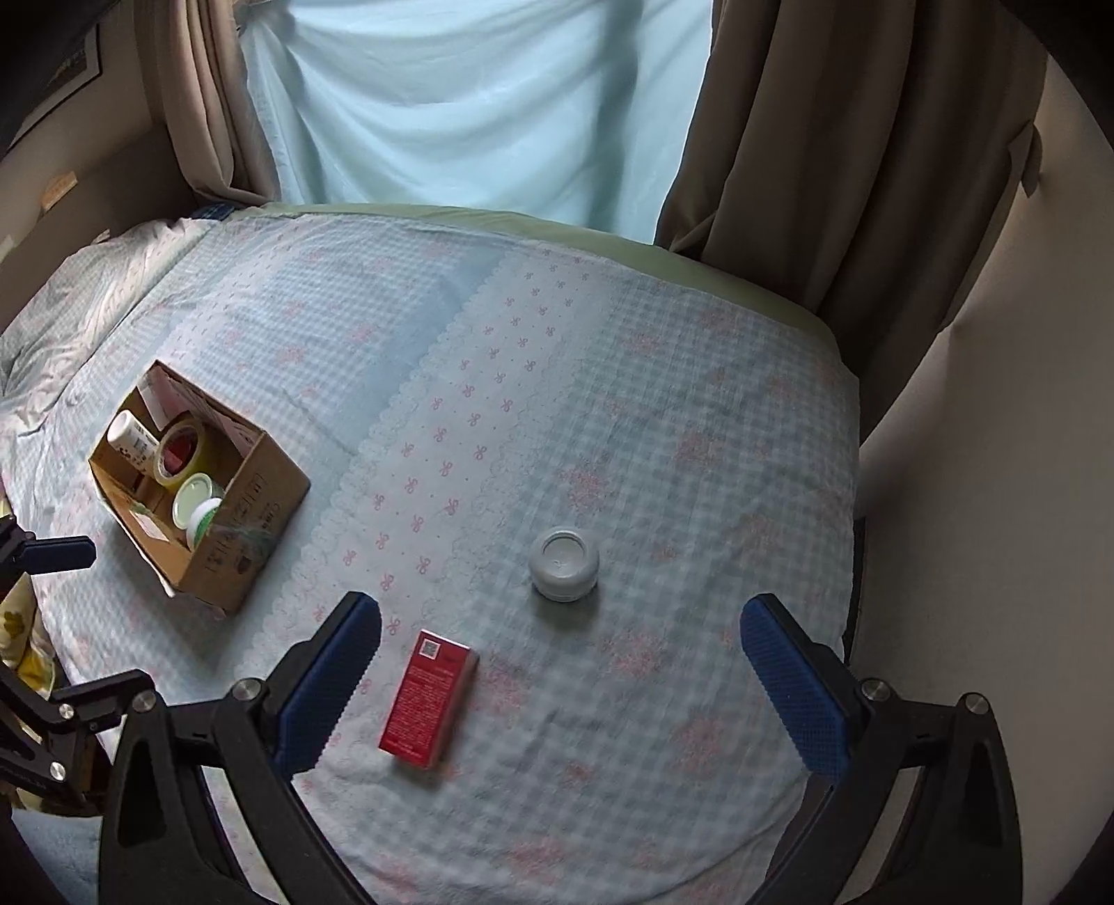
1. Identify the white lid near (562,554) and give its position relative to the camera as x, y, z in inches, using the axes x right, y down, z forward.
(0.2, 2.3, 12.6)
